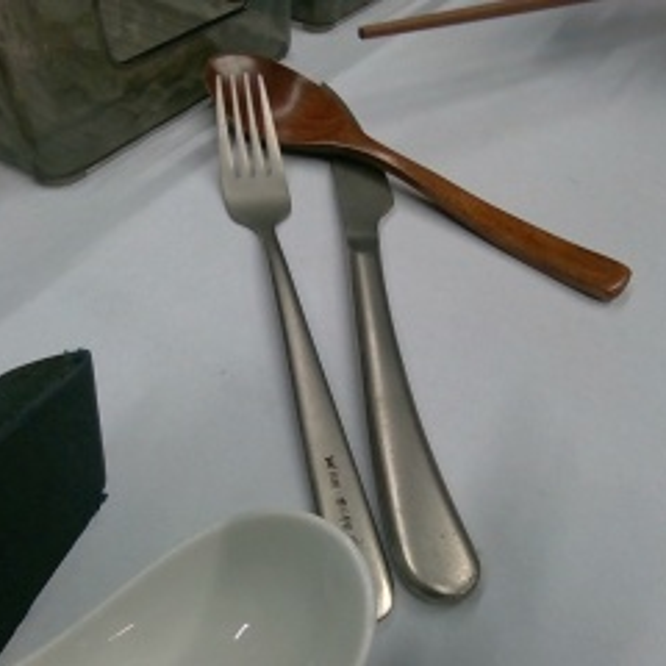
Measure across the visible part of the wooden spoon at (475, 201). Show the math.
Real size ≈ 17.9 cm
Endpoints: (207, 67), (628, 278)
Apparent size = √((628 - 207)² + (278 - 67)²) = 471 px
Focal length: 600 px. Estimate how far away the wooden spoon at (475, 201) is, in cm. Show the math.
Distance from the camera = focal length × real size / apparent size = 600 × 17.9 / 471 = 22.8 cm
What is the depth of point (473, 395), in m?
0.170
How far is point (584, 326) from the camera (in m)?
0.192
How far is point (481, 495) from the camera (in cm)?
15.0
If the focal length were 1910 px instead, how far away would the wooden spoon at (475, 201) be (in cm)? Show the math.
Distance from the camera = focal length × real size / apparent size = 1910 × 17.9 / 471 = 72.6 cm
